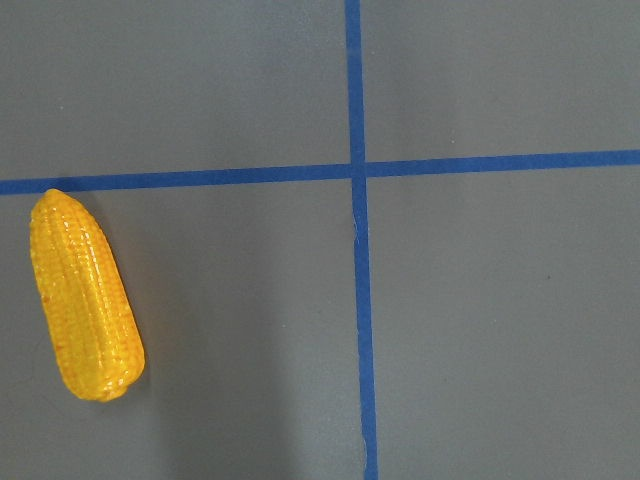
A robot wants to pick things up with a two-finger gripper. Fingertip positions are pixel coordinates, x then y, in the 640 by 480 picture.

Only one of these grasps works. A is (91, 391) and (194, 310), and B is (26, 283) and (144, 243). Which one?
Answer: B

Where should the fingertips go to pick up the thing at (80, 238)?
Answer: [[31, 307], [157, 279]]

